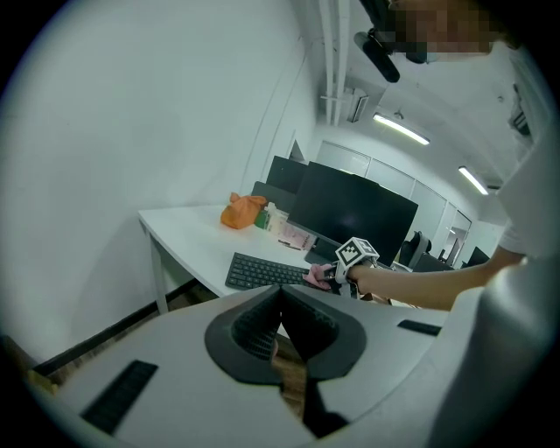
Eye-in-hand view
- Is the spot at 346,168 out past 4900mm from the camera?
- no
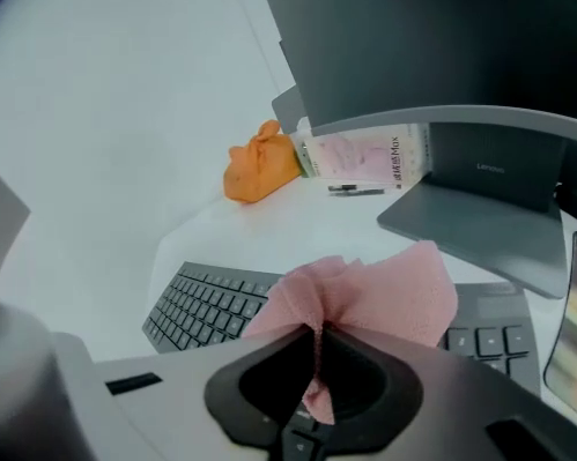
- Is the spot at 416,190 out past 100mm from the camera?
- yes
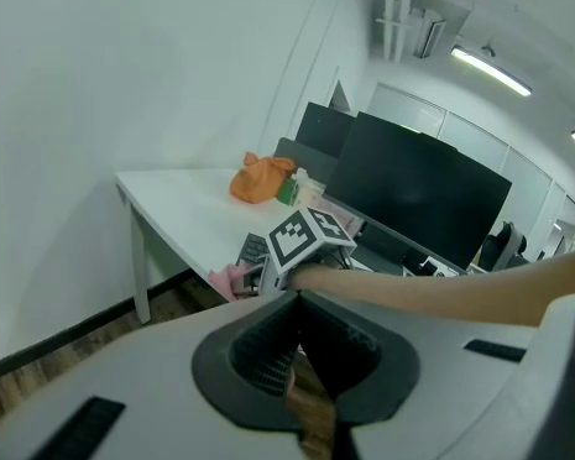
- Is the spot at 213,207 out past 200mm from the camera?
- yes
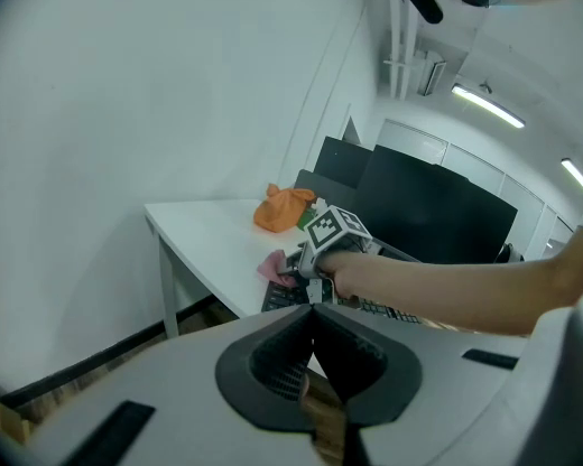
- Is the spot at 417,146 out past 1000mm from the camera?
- yes
